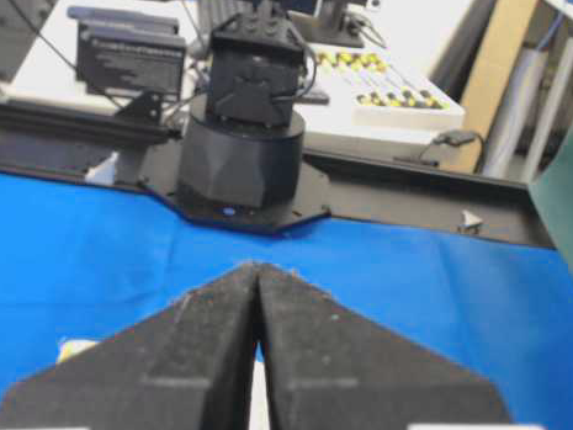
So how far away from us is the white table at (46,69) in this picture, in m? -> Maybe 1.096 m.
I want to know how far the spot at pixel (179,275) is from the camera. Use m. -> Roughly 0.657 m.
Compute the depth of the spot at pixel (340,248) in camera coordinates. Use m. -> 0.758 m.
How far is the dark flat box at (131,52) located from the spot at pixel (277,51), in m? -> I'd say 0.432 m.
Tell me whether the spot at pixel (277,51) is closer to the camera than the dark flat box at (131,52). Answer yes or no. -> Yes.
Is the spot at pixel (17,249) more remote from the camera than the spot at pixel (83,187)? Answer yes or no. -> No.
How far is the spot at pixel (567,419) from me, looking through this camera, in m? -> That's 0.579 m.
Estimate the distance from the camera to the spot at pixel (116,224). Use m. -> Approximately 0.717 m.
